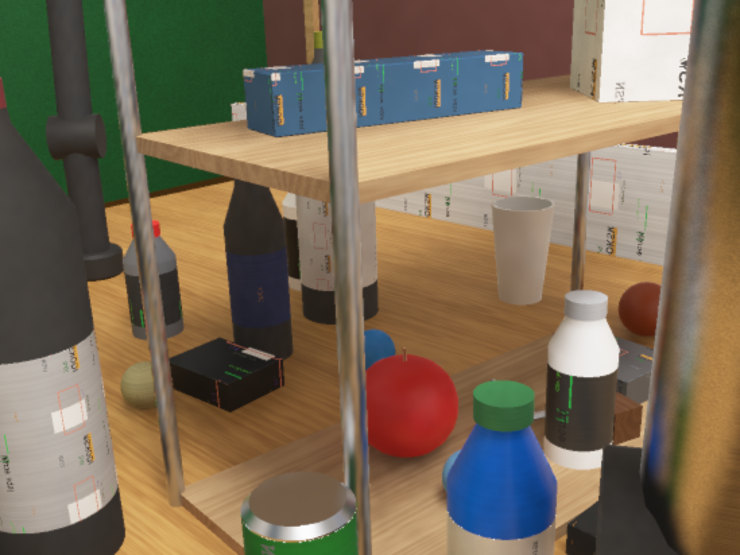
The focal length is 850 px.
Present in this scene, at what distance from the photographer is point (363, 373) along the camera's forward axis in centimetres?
40.6

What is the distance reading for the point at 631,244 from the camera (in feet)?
3.73

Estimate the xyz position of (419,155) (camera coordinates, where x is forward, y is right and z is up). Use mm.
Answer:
(442, 26, 63)

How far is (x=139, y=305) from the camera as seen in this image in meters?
0.91

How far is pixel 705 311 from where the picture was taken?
0.27 metres

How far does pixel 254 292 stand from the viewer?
2.722 ft

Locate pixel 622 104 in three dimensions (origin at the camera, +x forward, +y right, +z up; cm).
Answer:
(59.9, 17.6, 12.1)

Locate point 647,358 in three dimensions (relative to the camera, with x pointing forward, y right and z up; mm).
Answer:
(747, 243, -72)

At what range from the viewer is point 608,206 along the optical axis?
3.764 feet

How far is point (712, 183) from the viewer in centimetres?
25.4

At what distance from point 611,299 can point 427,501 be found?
0.49 m

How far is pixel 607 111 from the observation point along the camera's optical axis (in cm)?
57.0

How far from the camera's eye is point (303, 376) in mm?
825
